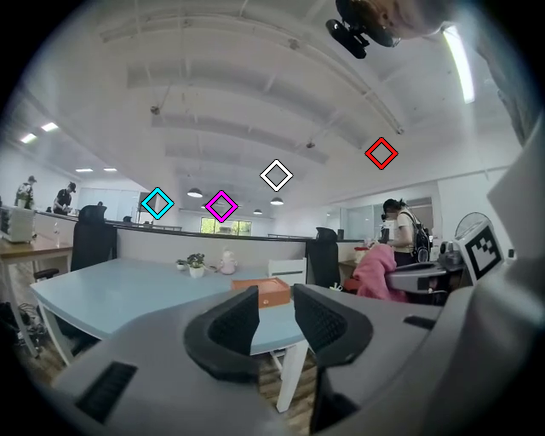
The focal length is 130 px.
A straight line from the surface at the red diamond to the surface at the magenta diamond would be 6.57 meters long.
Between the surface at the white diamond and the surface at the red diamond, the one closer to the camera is the surface at the red diamond.
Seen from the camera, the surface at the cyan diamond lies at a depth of 4.18 meters.
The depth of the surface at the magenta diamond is 6.15 meters.
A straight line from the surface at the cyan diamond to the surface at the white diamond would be 5.06 meters long.
